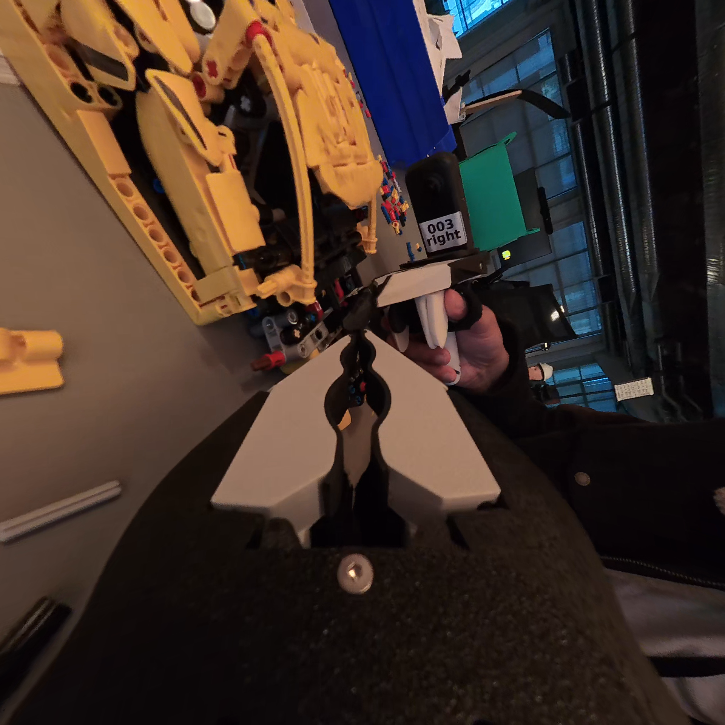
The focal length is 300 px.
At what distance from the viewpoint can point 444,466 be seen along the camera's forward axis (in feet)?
0.238

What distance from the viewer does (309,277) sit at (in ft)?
0.388

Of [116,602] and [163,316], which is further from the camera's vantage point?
[163,316]

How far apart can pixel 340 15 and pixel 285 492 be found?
2.079 ft

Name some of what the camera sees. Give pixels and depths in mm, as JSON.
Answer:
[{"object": "grey table", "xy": [98, 275], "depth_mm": 100}]

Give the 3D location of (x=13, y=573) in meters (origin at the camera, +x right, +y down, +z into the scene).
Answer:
(-0.080, 0.049, 0.070)

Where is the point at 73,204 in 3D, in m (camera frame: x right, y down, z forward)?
(-0.094, -0.051, 0.099)

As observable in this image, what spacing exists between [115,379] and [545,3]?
25.074ft

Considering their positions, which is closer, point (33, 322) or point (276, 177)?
point (33, 322)

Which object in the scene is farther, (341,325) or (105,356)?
(341,325)

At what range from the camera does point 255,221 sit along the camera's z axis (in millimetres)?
111

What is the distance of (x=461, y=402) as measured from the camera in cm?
9.2

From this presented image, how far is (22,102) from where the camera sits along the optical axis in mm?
94

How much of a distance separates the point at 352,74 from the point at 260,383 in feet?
1.694

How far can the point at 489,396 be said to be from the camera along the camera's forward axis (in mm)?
349

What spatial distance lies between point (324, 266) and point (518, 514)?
0.120m

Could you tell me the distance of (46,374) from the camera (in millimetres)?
81

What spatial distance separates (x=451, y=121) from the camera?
47.9 centimetres
